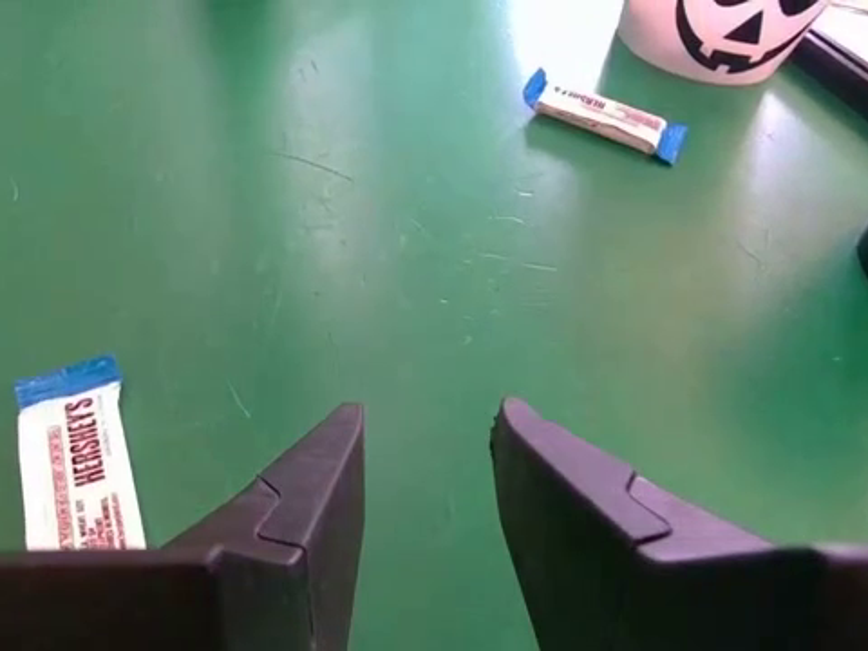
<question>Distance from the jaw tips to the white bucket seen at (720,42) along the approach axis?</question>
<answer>30.2 centimeters</answer>
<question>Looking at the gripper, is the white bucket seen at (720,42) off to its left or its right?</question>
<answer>Right</answer>
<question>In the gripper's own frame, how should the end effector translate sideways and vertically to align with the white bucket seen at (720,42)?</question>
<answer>19.9 centimeters right, 9.4 centimeters up</answer>
